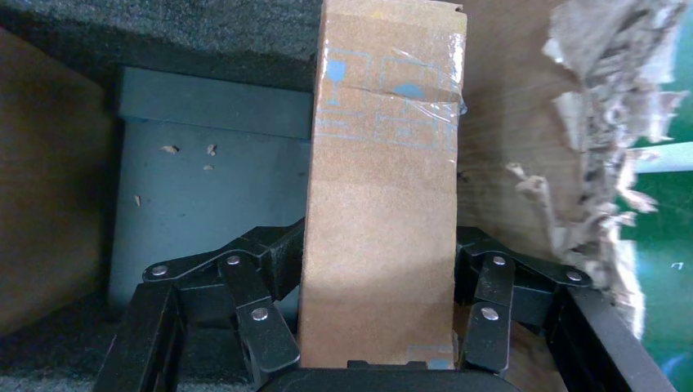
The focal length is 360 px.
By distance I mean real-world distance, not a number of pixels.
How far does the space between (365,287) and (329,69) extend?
0.074 meters

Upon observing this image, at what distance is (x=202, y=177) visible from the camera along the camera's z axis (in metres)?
0.315

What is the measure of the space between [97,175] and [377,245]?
278 millimetres

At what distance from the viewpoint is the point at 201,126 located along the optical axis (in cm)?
31.1

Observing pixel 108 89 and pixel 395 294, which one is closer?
pixel 395 294

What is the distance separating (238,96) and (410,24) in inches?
8.40

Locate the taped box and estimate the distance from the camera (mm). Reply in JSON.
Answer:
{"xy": [384, 180], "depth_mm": 121}

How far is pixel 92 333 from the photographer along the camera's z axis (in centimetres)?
27.2

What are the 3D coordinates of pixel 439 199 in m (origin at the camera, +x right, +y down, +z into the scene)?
(0.031, 0.000, 0.123)

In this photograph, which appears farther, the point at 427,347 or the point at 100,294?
the point at 100,294

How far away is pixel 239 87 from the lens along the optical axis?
301 millimetres

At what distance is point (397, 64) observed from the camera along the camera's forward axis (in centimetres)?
12.4

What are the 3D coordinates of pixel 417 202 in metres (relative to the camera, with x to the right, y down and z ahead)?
(0.023, 0.001, 0.122)

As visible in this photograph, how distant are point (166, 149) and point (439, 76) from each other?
26.5 centimetres

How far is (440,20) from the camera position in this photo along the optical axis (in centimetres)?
12.6

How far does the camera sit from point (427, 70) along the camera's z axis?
0.125 metres

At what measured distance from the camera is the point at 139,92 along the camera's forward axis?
0.290 meters
